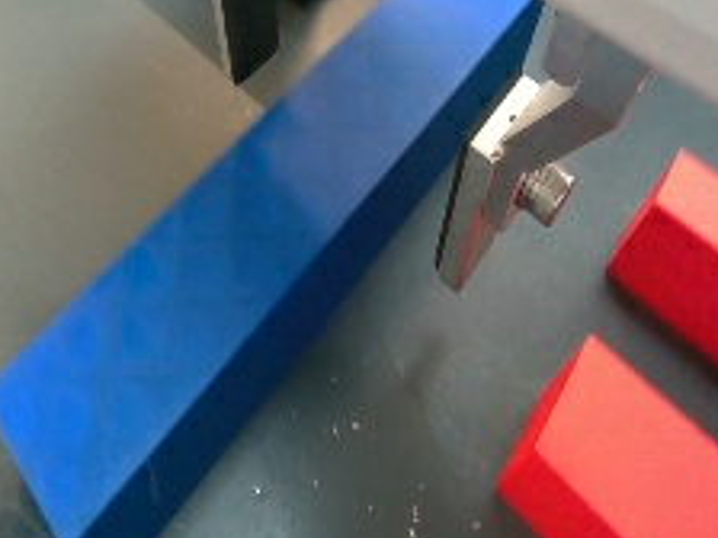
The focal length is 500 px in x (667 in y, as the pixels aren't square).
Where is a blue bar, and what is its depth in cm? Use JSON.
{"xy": [116, 411], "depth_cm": 11.2}
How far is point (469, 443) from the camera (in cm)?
14.6
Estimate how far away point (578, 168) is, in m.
0.189
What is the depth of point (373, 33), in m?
0.163
